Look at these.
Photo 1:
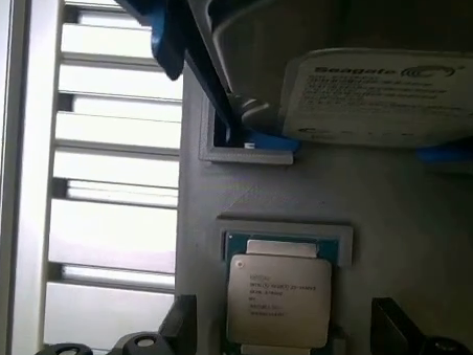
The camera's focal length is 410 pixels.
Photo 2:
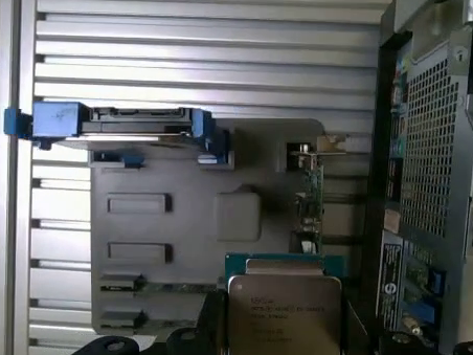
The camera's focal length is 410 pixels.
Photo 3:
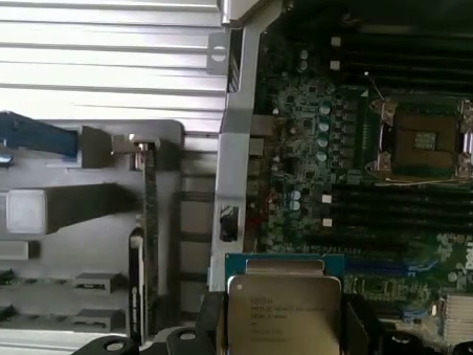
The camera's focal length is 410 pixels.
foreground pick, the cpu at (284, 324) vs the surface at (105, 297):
cpu at (284, 324)
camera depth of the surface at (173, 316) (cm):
39.5
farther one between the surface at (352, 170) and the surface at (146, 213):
surface at (352, 170)
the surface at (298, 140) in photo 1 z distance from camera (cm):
16.9
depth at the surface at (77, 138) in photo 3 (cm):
36.6
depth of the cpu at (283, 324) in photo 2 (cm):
14.4
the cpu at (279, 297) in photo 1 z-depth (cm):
16.7
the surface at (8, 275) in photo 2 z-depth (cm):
41.0
